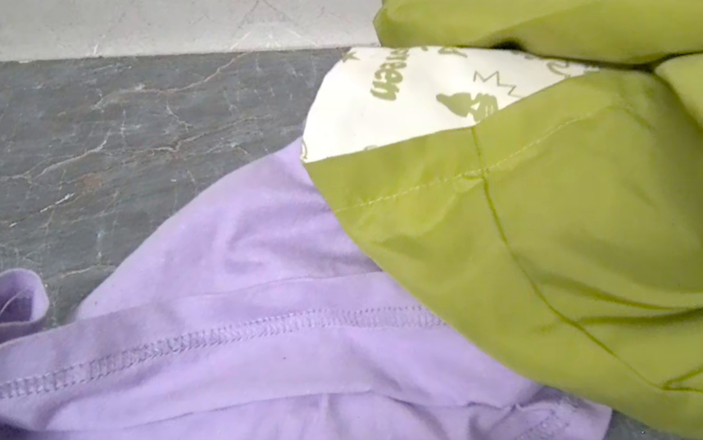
**I need the depth offset of the spot at pixel (329, 130) relative to the spot at pixel (558, 142), please. Report lengths in cm.**
3.2 centimetres behind.

**How far away does the spot at pixel (296, 330) sit from the point where this was shot, in cm?**
20.7 centimetres or so.

**Find which of the spot at pixel (156, 106) and the spot at pixel (199, 210) lies farther from the camera.**
The spot at pixel (156, 106) is farther.

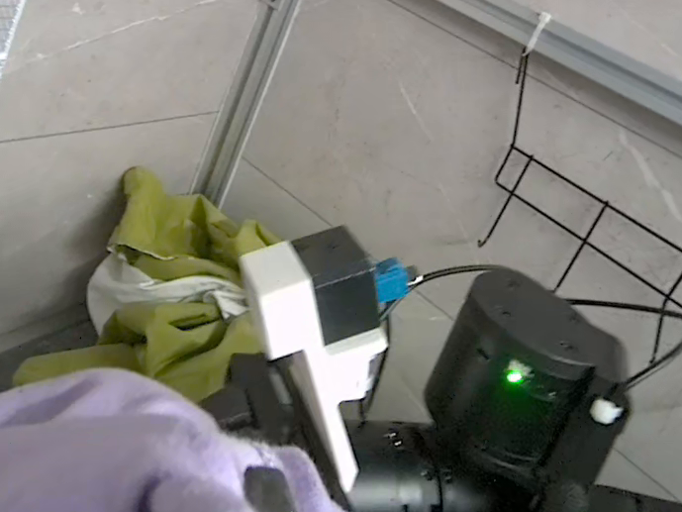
**I need the depth offset of the spot at pixel (170, 93) relative to the spot at pixel (42, 145), please. Report lengths in cm.**
11.6 centimetres behind.

**How far away does the spot at pixel (6, 216) sit from the point where this was shot, in cm?**
61.0 centimetres or so.

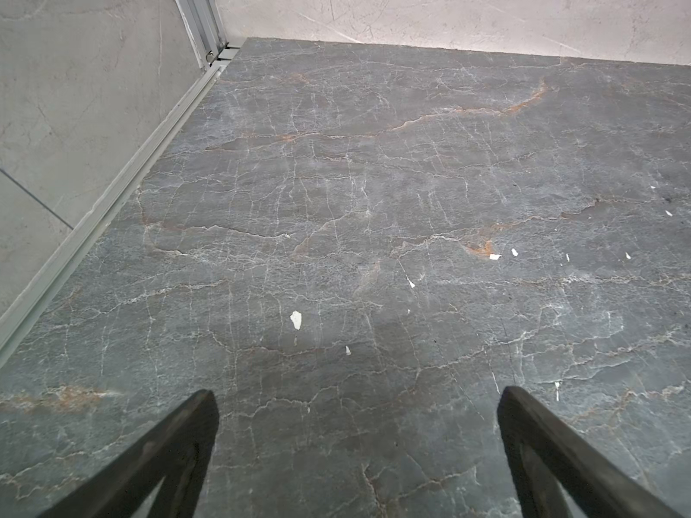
**I need the depth offset of the spot at pixel (50, 81) relative to the spot at pixel (60, 301), please. Report lengths in cm.**
5.4 centimetres behind.

**How far away does the spot at pixel (515, 115) sit from the point where this was shot, in cm?**
25.8 centimetres or so.

